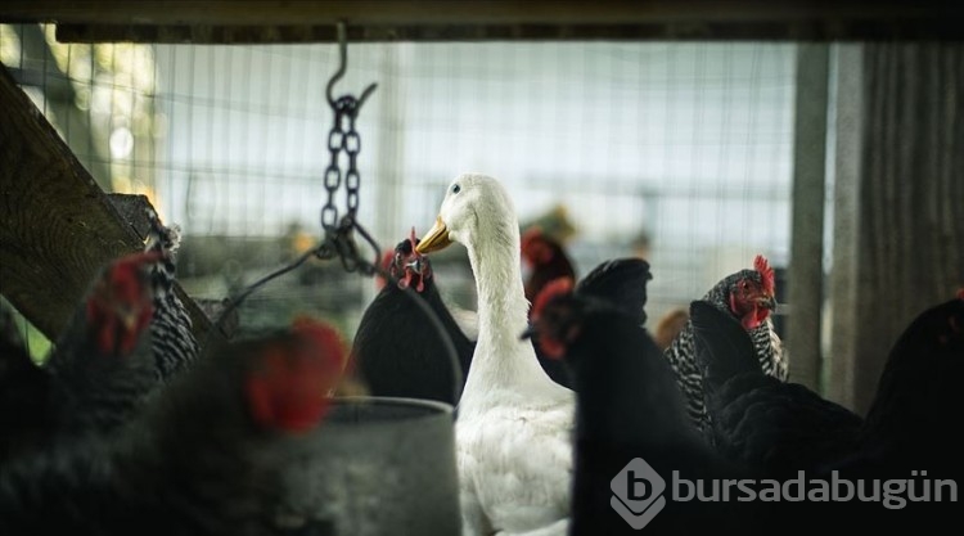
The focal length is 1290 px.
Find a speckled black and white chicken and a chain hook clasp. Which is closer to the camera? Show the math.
Speckled black and white chicken: pixel (752, 318), depth: about 204.4 cm
Chain hook clasp: pixel (342, 72), depth: about 158.9 cm
Compare the depths: 158.9 < 204.4
Closer: chain hook clasp
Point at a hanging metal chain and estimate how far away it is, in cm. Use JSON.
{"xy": [336, 175], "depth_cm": 147.2}
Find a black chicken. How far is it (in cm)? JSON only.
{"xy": [626, 409], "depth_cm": 143.1}
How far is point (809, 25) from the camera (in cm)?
199.6
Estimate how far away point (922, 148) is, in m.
2.112
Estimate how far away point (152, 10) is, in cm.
186.8
